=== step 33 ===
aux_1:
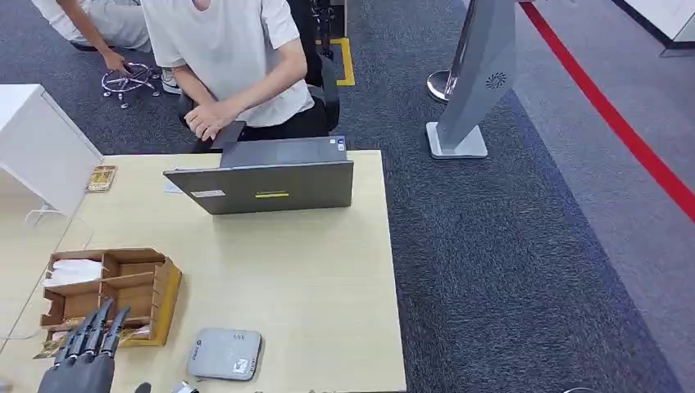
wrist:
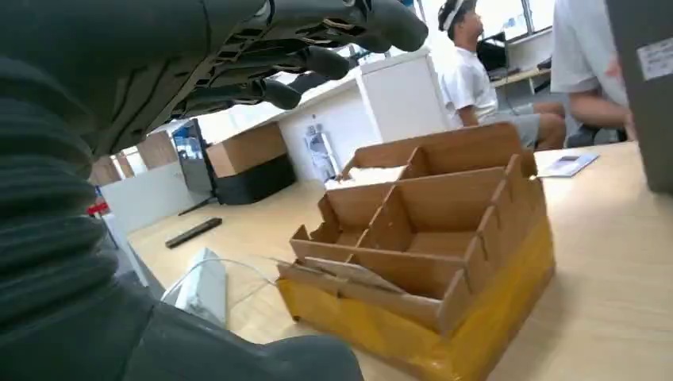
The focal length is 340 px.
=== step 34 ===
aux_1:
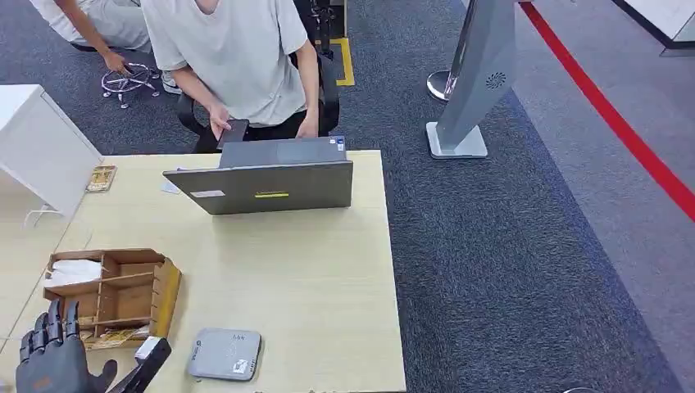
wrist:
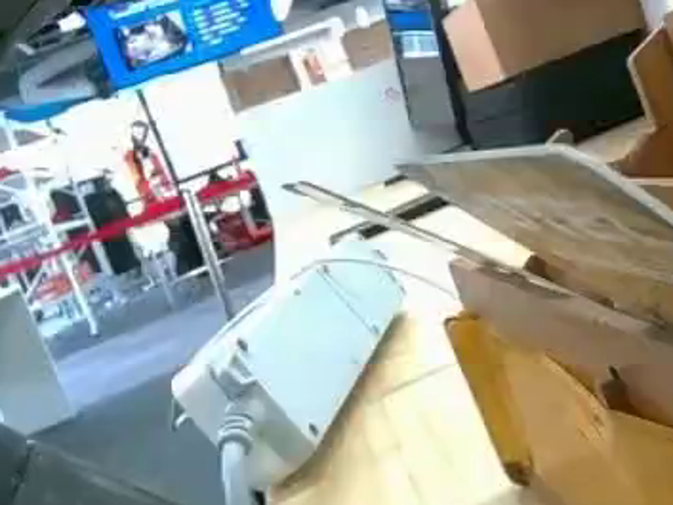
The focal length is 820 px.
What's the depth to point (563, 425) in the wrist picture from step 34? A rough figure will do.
7 inches

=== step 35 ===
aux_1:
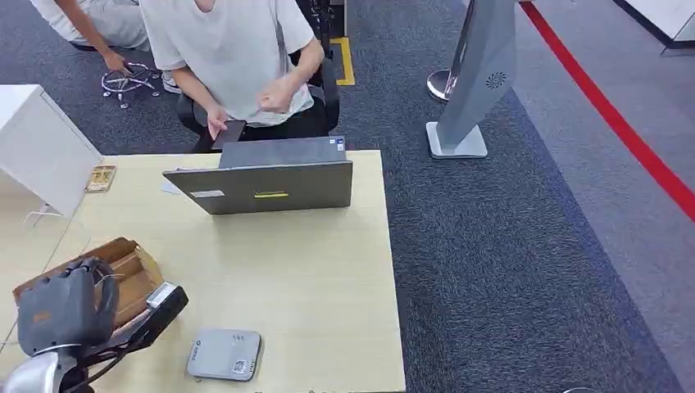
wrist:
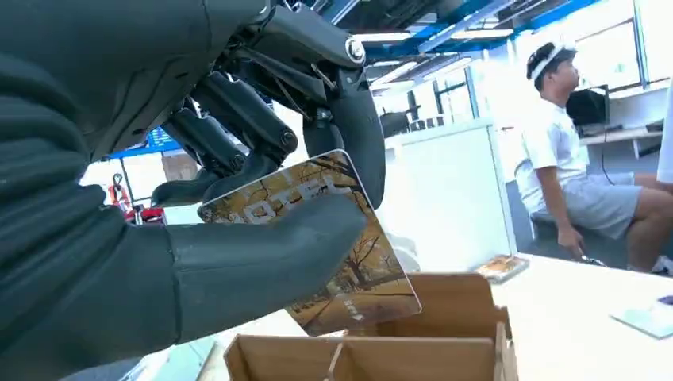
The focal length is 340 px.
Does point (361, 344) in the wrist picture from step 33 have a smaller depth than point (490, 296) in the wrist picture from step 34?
no

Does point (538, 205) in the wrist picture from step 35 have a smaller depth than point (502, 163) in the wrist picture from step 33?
no

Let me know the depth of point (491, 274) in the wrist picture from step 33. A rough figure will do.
9 inches

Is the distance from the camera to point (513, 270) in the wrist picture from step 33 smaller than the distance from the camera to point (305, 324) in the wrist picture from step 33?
yes

